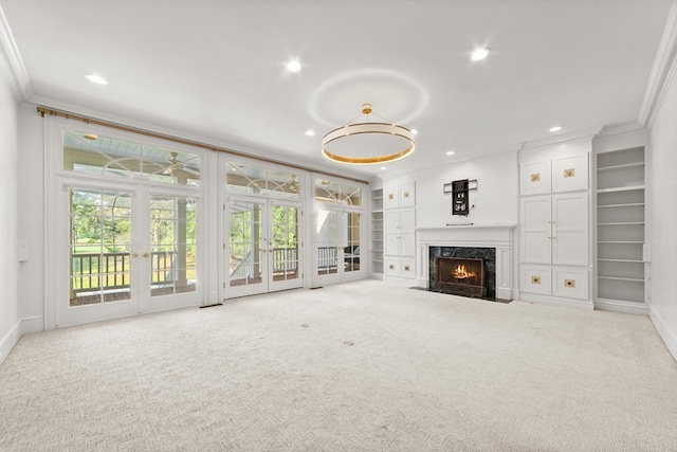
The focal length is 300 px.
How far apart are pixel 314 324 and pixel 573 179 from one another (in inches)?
185

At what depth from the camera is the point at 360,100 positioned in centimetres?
360

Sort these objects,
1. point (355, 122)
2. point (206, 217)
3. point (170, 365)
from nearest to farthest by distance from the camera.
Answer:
point (170, 365) → point (355, 122) → point (206, 217)

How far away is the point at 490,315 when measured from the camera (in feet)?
14.1

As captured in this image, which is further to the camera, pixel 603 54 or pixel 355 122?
pixel 355 122

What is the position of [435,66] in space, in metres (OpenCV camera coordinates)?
(0.95, -1.57, 2.96)

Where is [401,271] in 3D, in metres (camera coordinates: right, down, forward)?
(1.51, 1.09, 7.23)

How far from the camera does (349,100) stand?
11.8 ft

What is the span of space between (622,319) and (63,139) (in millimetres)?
7855

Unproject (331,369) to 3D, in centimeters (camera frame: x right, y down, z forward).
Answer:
(-6, 124, 259)

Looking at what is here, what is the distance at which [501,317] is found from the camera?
14.0 ft

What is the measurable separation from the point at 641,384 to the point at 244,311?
4.37 meters

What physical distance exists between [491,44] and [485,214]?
3823 millimetres

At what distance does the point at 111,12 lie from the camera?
2.24 meters

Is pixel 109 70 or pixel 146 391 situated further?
pixel 109 70

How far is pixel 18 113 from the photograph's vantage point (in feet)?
11.6

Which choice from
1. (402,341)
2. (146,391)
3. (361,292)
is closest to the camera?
(146,391)

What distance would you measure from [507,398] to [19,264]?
5.12 meters

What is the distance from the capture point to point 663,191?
3.36 metres

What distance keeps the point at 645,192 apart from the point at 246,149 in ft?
20.9

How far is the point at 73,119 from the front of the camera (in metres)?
3.88

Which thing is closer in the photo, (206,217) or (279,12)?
(279,12)

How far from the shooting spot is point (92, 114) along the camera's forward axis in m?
3.96
